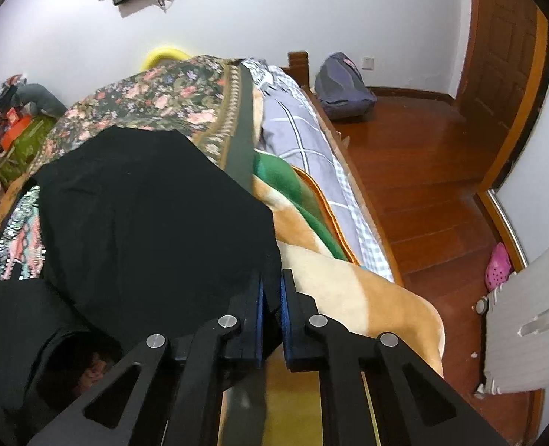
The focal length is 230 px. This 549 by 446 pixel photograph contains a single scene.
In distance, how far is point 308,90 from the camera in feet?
2.16

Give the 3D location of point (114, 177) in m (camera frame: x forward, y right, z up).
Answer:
(0.169, -0.145, 0.041)

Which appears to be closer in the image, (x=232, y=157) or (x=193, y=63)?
(x=232, y=157)

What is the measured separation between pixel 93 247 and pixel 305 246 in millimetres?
173

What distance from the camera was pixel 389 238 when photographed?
0.75 metres

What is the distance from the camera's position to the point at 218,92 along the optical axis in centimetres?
40.8

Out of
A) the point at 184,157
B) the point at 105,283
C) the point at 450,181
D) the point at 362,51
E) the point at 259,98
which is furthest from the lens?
the point at 362,51

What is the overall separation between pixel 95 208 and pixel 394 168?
108.3cm

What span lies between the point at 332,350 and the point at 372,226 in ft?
1.02

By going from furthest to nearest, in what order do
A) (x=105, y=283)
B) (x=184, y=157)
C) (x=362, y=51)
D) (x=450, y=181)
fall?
(x=362, y=51)
(x=450, y=181)
(x=184, y=157)
(x=105, y=283)

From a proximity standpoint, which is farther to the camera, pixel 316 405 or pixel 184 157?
pixel 184 157

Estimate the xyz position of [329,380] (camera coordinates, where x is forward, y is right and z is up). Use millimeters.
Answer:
(53, 16, -44)

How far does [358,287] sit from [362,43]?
5.117 ft

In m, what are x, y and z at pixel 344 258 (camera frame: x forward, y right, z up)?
(0.197, 0.062, -0.031)

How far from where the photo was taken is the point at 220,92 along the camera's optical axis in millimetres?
410

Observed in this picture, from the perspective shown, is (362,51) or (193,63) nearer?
(193,63)

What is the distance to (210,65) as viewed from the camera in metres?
0.43

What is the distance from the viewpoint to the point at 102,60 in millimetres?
828

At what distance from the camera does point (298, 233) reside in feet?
0.62

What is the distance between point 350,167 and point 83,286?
43.8cm

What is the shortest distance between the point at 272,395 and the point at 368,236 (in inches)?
9.82

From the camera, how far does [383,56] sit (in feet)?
3.62

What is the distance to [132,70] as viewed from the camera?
964 mm
